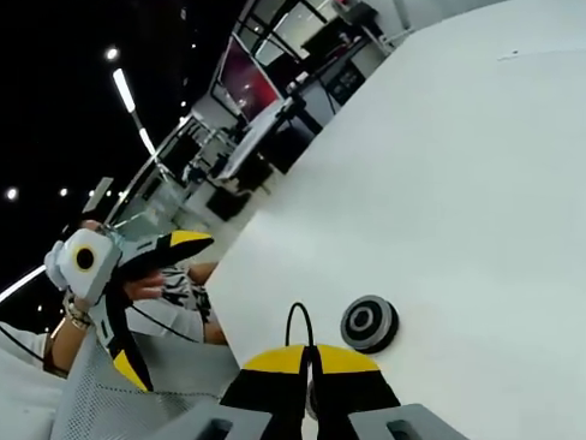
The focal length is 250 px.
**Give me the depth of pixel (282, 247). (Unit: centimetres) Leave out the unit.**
37.5

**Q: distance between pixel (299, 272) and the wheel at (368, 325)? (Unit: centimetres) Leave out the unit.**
14.7

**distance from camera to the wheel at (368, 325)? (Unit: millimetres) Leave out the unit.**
163

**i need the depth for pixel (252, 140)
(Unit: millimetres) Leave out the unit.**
619

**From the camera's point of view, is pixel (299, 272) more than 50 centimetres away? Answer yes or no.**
No

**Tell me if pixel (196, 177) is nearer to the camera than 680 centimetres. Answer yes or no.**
Yes

